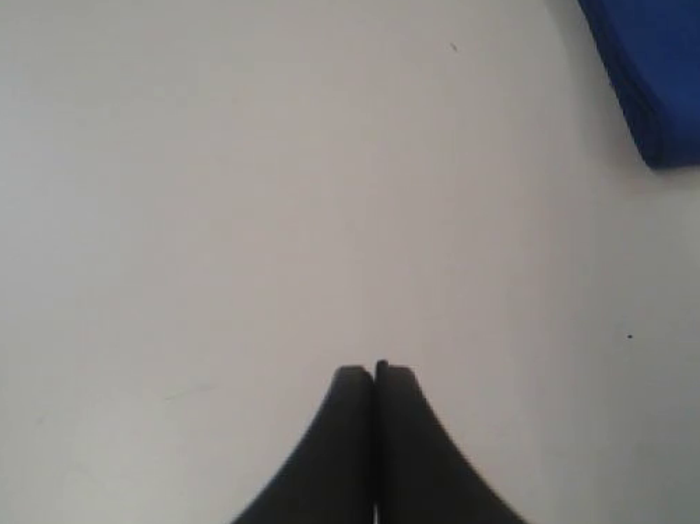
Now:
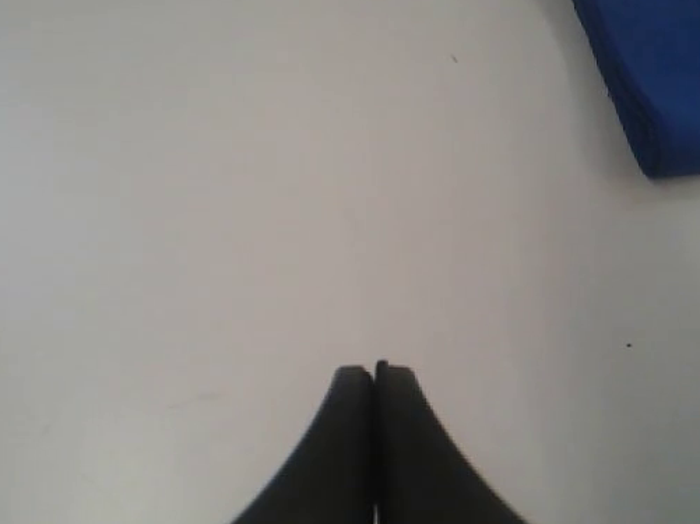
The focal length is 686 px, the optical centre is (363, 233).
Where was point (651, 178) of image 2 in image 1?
[653, 168]
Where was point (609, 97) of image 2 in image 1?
[611, 85]
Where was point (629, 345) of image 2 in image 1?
[630, 337]
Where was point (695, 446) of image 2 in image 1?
[697, 442]
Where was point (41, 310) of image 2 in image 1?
[30, 305]
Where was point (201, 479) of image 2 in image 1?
[194, 477]
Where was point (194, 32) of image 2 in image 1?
[186, 20]
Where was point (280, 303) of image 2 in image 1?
[274, 297]
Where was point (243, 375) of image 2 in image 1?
[237, 370]
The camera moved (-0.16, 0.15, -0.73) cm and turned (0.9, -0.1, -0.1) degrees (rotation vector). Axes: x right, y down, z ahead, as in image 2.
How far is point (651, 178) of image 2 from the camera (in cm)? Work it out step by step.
Match in image 1: (653, 168)
Lens distortion: small
Without the rotation = (653, 168) rotated by (-0.9, 0.1, 0.1) degrees = (654, 179)
Shift in x = 654 - 651 = 3 px, too small to triangulate
Depth by eye ≈ 36.3 cm
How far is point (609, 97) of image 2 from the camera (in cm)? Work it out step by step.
Match in image 1: (611, 85)
Lens distortion: small
Without the rotation = (611, 85) rotated by (-0.9, 0.1, 0.1) degrees = (612, 97)
Shift in x = 612 - 609 = 3 px, too small to triangulate
Depth by eye ≈ 39.0 cm
